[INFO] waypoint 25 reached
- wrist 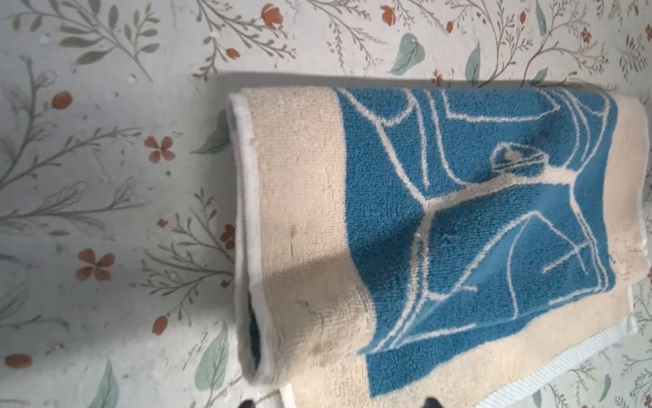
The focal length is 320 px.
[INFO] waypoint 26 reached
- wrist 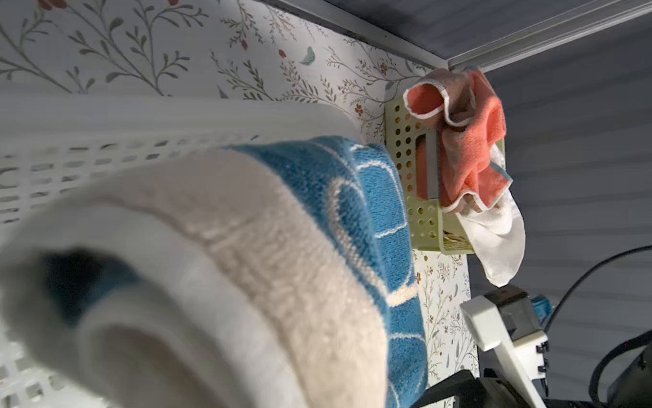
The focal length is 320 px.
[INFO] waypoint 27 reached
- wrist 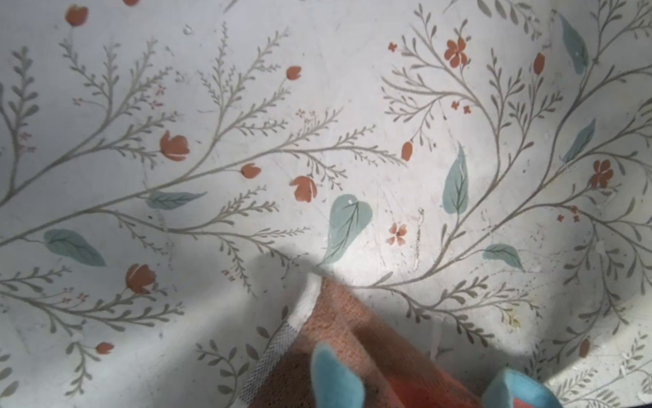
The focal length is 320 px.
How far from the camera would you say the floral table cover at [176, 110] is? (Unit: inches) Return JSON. {"estimate_in": 5.5}
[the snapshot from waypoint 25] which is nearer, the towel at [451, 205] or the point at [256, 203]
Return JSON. {"estimate": "point at [256, 203]"}
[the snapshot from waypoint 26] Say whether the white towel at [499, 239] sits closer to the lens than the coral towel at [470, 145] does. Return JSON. {"estimate": false}
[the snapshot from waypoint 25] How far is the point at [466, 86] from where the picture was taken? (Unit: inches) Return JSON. {"estimate_in": 9.3}
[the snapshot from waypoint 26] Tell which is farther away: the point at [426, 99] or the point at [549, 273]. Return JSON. {"estimate": "point at [549, 273]"}
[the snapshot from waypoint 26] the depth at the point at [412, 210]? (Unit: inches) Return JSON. {"estimate_in": 16.4}
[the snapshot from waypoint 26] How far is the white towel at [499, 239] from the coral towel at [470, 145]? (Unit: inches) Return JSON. {"estimate_in": 9.0}
